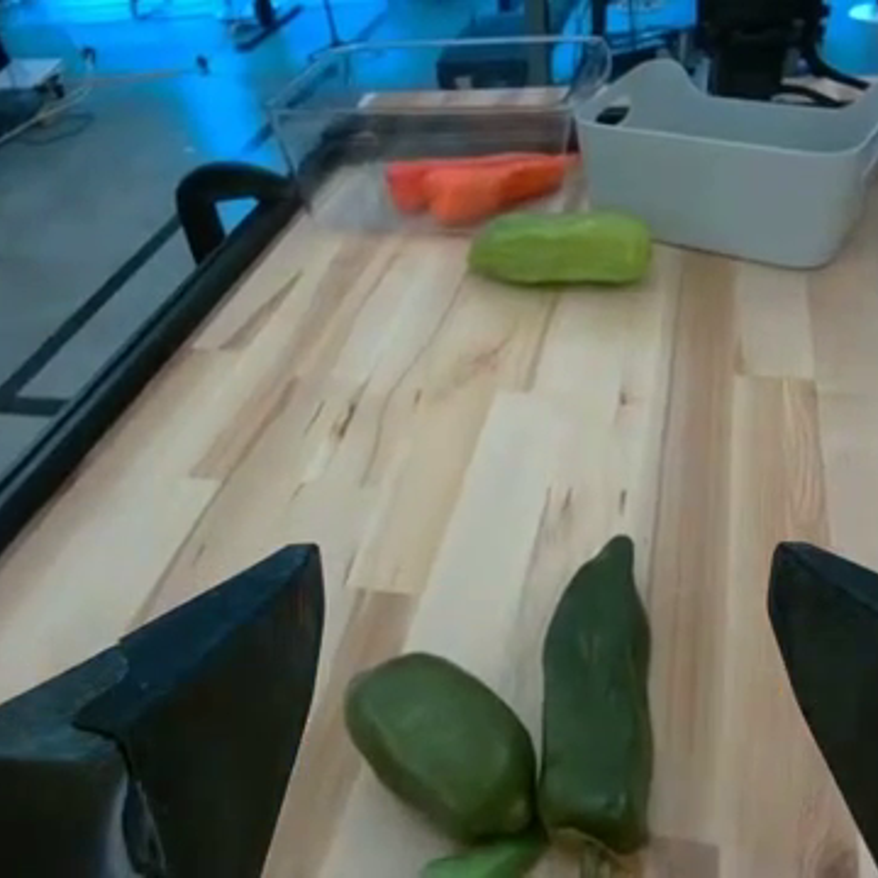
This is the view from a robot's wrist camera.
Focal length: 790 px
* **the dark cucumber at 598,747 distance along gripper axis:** 0.116 m
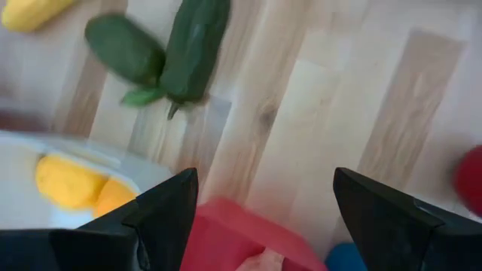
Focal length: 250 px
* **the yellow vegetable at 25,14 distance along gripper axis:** 0.154 m
